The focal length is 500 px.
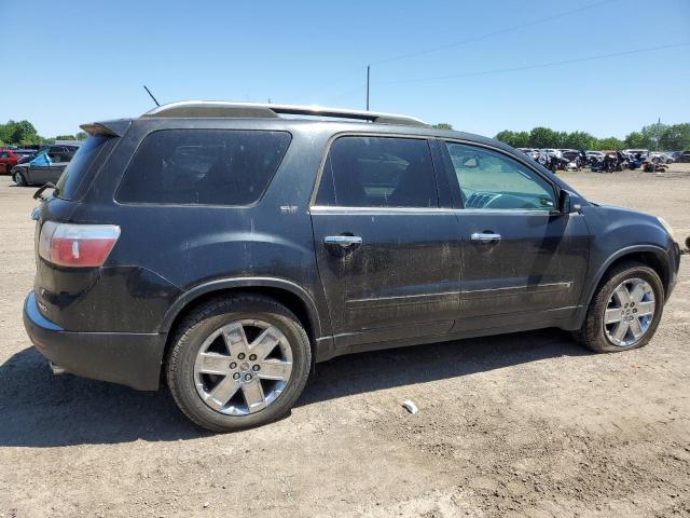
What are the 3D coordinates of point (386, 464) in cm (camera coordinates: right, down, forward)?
(22, 111, 272)

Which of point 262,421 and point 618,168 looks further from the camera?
point 618,168

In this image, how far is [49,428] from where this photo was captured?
9.79ft

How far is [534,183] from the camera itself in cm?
390

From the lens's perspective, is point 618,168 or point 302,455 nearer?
point 302,455

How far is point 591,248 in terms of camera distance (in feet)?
12.9

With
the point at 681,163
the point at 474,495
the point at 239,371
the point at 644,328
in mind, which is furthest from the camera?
the point at 681,163

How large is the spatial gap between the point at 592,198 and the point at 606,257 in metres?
17.1

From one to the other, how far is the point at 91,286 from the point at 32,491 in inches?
40.2

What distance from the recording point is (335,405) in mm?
3371

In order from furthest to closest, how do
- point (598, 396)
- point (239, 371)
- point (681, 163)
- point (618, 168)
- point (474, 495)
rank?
point (681, 163) > point (618, 168) > point (598, 396) > point (239, 371) > point (474, 495)

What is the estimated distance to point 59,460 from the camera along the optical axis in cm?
271

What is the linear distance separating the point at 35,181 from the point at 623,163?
44839 millimetres

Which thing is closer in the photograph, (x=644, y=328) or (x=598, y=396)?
(x=598, y=396)

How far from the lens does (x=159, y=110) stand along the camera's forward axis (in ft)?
9.77

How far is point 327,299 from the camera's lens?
10.2 ft

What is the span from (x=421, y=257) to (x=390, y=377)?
1.02 m

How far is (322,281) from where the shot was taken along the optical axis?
10.1 ft

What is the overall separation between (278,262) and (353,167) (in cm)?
82

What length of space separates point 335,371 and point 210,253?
1583mm

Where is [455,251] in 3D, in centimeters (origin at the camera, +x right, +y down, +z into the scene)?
(75, -5, 344)

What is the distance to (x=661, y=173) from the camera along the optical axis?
130 feet

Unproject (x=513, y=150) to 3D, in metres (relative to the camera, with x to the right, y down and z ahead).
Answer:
(1.30, -0.83, 3.88)
